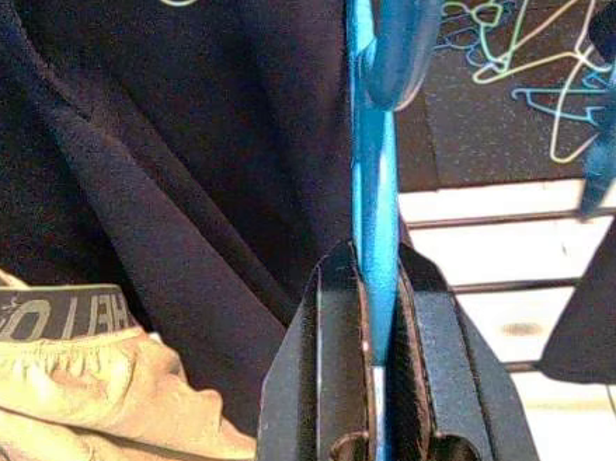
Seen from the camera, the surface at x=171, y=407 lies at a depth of 34.3 cm.
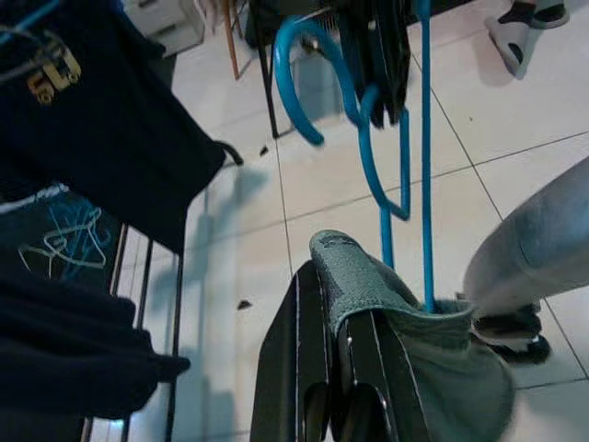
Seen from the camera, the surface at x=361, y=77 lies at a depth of 17.8 cm.
